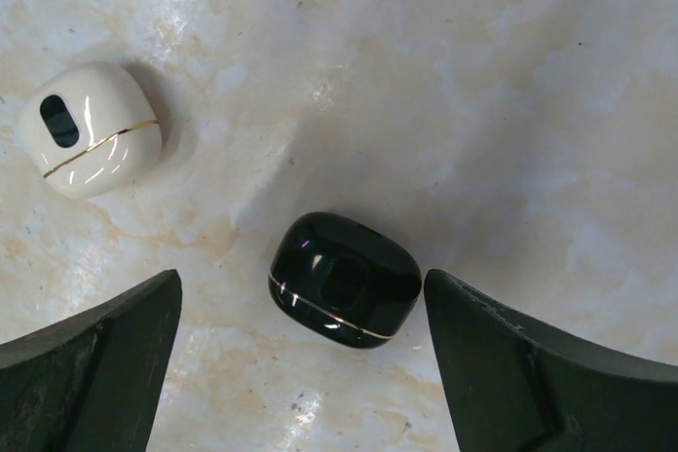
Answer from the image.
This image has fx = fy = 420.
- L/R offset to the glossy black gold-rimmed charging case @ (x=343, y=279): 0.014 m to the right.
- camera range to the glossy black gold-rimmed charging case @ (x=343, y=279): 0.143 m.
